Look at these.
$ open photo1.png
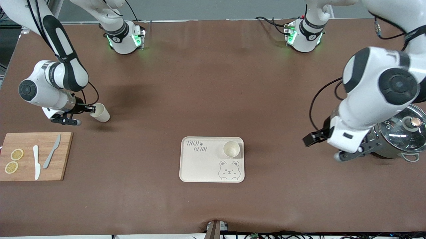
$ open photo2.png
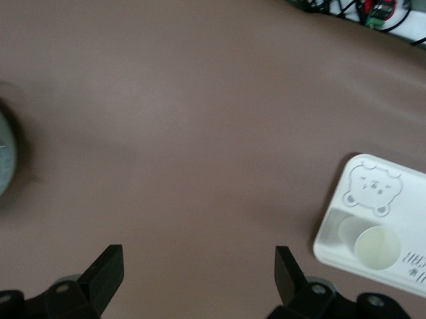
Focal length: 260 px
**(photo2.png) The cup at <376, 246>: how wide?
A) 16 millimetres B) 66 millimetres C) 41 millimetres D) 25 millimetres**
B

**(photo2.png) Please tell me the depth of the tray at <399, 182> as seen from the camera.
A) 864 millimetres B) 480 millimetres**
B

